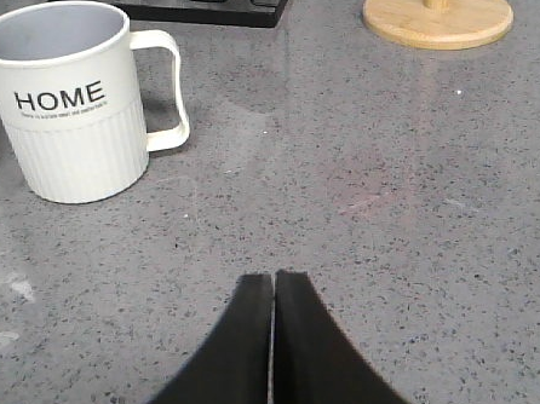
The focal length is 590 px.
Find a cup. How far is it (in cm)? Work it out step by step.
Pixel: (69, 145)
Endpoints: (56, 2), (131, 184)
Apparent size = √((131 - 56)² + (184 - 2)²) = 197 px
Physical size ≈ 11.9 cm
Distance from the camera = focal length × physical size / apparent size = 590 × 11.9 / 197 = 35.6 cm
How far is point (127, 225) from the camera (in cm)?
34.5
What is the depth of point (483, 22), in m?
0.523
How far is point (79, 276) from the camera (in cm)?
31.5
